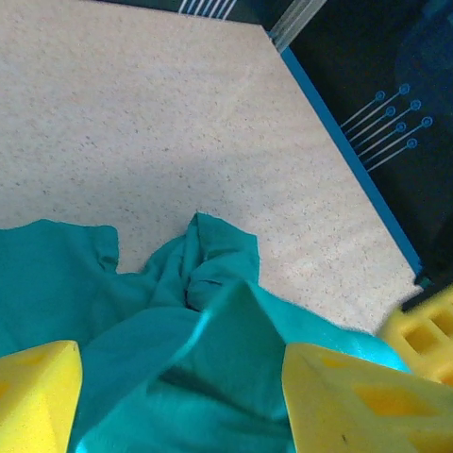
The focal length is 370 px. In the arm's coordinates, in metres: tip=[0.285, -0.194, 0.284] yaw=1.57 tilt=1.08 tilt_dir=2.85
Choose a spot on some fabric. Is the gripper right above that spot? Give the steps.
Fabric: at (47, 271)
Spot straight below the gripper: (28, 414)
Error right in the image ≈ -0.007 m (as if seen from straight overhead; perspective puts the point's pixel right of the landing spot)
Error up in the image ≈ 0.123 m
Image right, in the arm's axes = (cos(yaw), sin(yaw)) = (cos(1.57), sin(1.57)) = (0.001, 1.000)
Image up, in the arm's axes = (-sin(yaw), cos(yaw)) = (-1.000, 0.001)
Move = error right · image right + error up · image up = -0.007 · (0.001, 1.000) + 0.123 · (-1.000, 0.001) = (-0.123, -0.007) m
Goal = tip + move = (0.285, -0.194) + (-0.123, -0.007) = (0.162, -0.201) m
Distance to move = √((-0.123)² + (-0.007)²) = 0.123 m
Lined up (within 0.02 m)? 0.123 ≥ 0.02, so no
